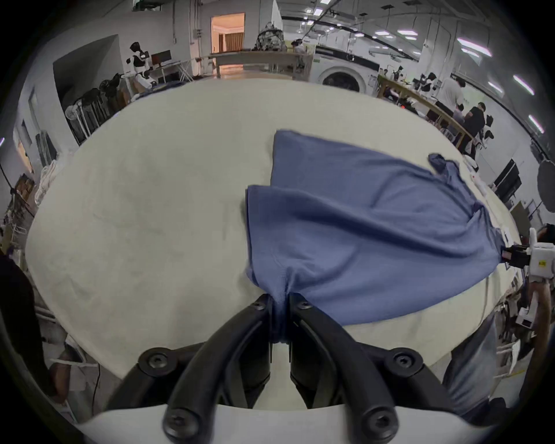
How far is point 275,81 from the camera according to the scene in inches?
23.70

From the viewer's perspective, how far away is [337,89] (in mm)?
652

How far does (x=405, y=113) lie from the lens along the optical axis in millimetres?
655
